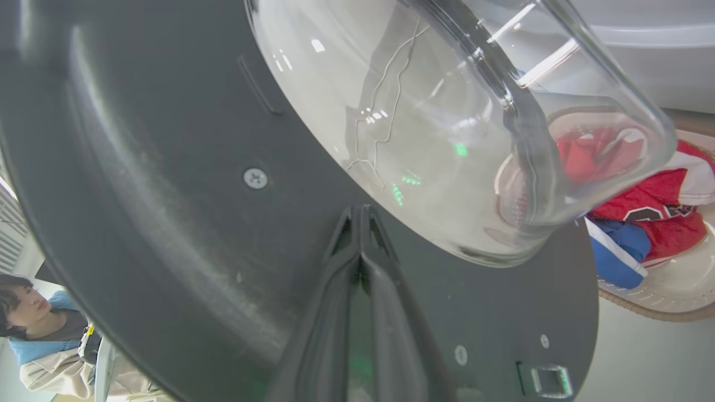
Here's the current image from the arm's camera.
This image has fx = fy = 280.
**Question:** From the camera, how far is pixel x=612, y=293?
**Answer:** The depth of pixel x=612, y=293 is 356 mm.

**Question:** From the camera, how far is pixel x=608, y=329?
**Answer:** The depth of pixel x=608, y=329 is 449 mm.

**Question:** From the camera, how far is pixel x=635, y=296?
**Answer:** The depth of pixel x=635, y=296 is 347 mm.

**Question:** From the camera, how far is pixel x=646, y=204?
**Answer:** The depth of pixel x=646, y=204 is 382 mm.

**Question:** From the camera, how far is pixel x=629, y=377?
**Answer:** The depth of pixel x=629, y=377 is 409 mm.

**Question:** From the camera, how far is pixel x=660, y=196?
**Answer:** The depth of pixel x=660, y=196 is 372 mm.

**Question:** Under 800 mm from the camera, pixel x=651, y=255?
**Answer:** Yes

